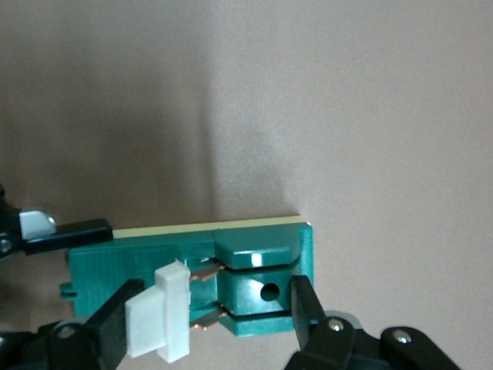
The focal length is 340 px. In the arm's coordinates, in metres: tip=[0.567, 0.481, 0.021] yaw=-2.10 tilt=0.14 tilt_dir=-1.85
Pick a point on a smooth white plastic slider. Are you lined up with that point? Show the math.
Smooth white plastic slider: at (157, 314)
Spot straight below the gripper: (216, 294)
Error right in the picture: about -0.025 m
Error up in the picture: about 0.007 m, after correcting for the viewing angle (in raw pixels, the point is below the landing spot)
Picture right, in the arm's axes = (cos(yaw), sin(yaw)) = (cos(-2.10), sin(-2.10)) = (-0.505, -0.863)
Picture up, in the arm's axes = (-sin(yaw), cos(yaw)) = (0.863, -0.505)
Move = error right * picture right + error up * picture up = -0.025 * (-0.505, -0.863) + 0.007 * (0.863, -0.505) = (0.019, 0.018) m
Goal = tip + move = (0.567, 0.481) + (0.019, 0.018) = (0.586, 0.499) m
Length of the move = sqrt(0.019^2 + 0.018^2) = 0.026 m
Lined up (within 0.02 m)? 0.026 >= 0.02, so no
